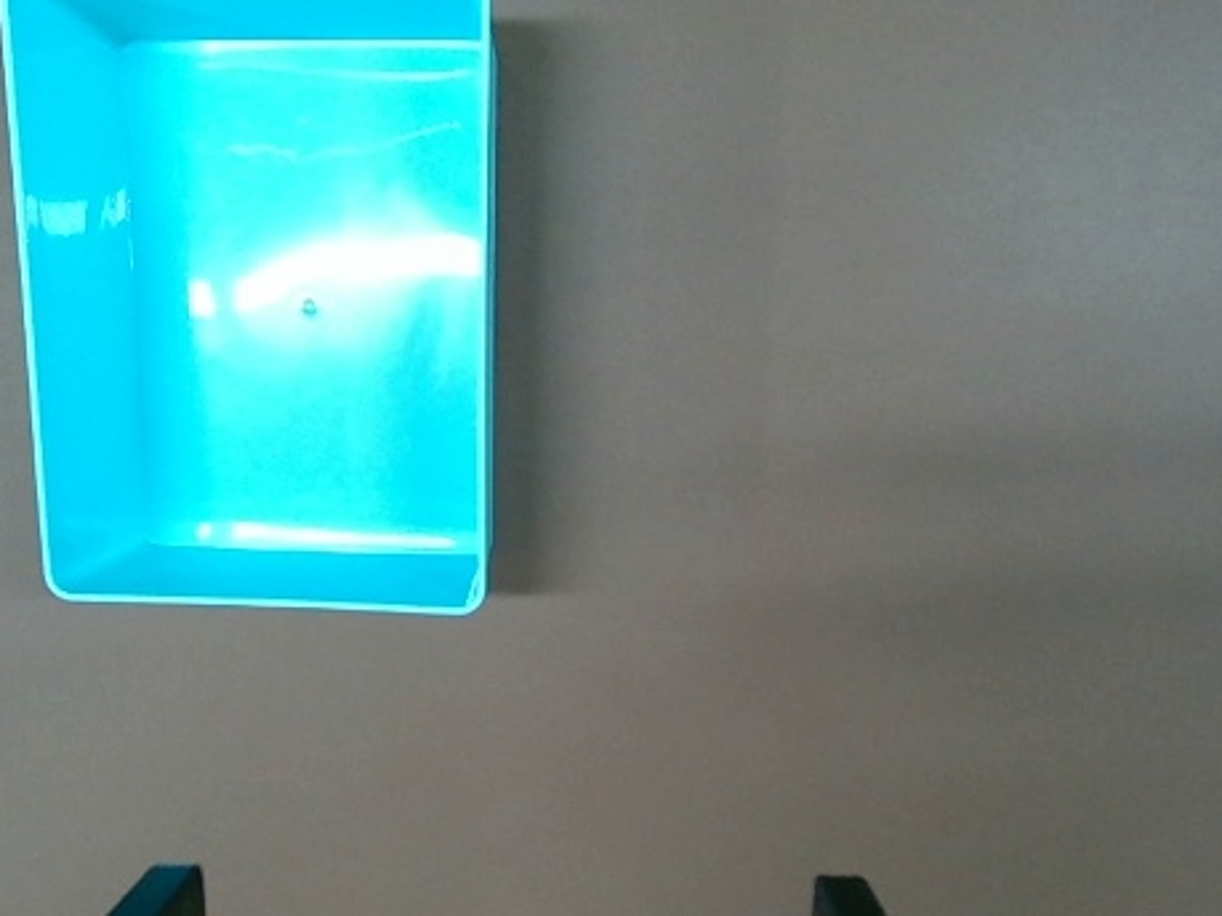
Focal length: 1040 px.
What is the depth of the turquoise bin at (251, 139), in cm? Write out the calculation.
Real size ~ 25.1 cm
Edge pixels: (22, 286), (488, 286)
Size in the image = 488 - 22 = 466 px
Depth = focal length * real size / size in the image = 1040 * 25.1 / 466 = 56.0 cm
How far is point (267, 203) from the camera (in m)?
0.61
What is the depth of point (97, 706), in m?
0.67
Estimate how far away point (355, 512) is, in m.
0.64
